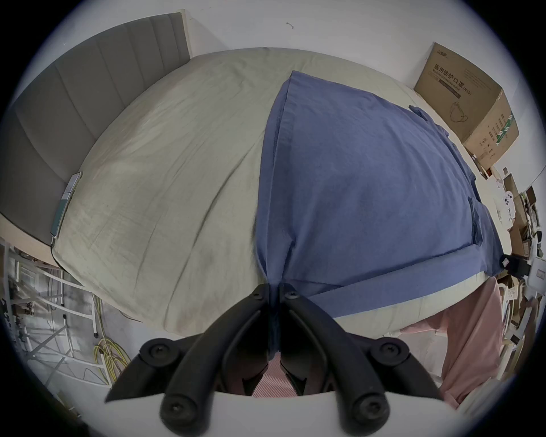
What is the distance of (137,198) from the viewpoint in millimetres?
160

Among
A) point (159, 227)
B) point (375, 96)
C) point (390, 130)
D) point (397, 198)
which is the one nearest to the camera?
point (159, 227)

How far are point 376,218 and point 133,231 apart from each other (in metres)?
0.28

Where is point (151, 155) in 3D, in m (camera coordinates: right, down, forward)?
(-0.186, -0.098, 0.190)

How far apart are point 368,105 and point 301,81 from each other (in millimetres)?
170

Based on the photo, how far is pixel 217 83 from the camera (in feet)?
0.95

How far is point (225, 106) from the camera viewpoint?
0.24m

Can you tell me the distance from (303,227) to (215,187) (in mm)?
102

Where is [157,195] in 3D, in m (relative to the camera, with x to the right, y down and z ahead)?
(-0.140, -0.029, 0.162)

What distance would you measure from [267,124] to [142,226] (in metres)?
0.21

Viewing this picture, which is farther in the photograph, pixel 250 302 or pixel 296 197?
pixel 296 197

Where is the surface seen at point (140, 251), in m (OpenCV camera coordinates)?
(-0.143, 0.035, 0.134)

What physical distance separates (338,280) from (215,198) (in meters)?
0.15

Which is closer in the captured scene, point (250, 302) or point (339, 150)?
point (250, 302)

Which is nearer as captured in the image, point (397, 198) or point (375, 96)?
point (397, 198)

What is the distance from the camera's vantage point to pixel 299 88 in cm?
27.6

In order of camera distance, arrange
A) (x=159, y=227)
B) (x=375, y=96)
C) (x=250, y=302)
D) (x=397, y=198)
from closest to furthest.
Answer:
1. (x=250, y=302)
2. (x=159, y=227)
3. (x=397, y=198)
4. (x=375, y=96)

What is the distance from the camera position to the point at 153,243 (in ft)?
0.46

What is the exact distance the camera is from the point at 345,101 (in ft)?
0.85

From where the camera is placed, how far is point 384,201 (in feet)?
0.56

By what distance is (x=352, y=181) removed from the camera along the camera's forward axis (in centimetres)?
17.8

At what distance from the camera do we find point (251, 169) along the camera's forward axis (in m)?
0.18

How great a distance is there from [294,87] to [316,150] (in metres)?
0.22
